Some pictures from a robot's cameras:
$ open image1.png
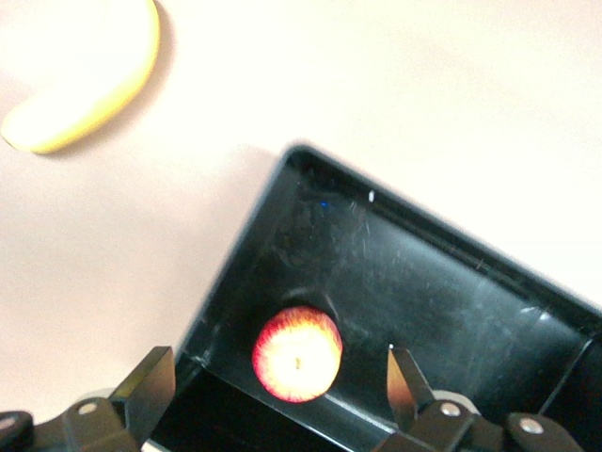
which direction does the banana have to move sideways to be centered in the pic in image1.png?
right

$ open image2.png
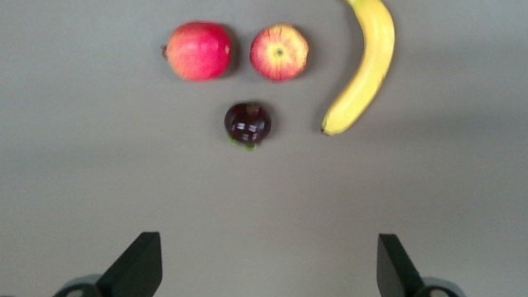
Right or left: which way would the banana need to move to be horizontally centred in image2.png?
left

